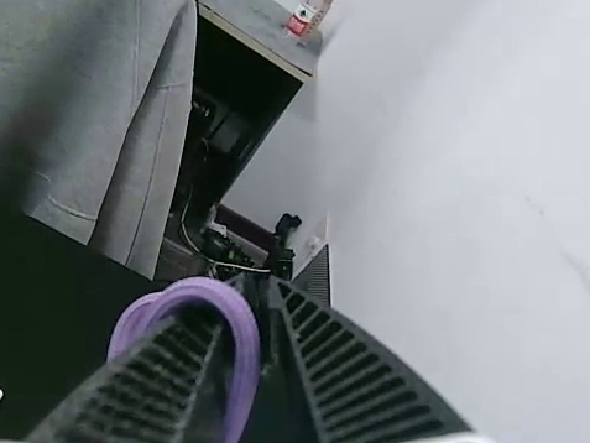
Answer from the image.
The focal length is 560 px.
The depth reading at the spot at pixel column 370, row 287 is 119.0 centimeters.
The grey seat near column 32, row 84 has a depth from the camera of 66.3 centimeters.
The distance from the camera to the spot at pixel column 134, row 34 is 64.1 centimeters.
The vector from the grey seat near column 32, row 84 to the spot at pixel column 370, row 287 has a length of 77.0 centimeters.
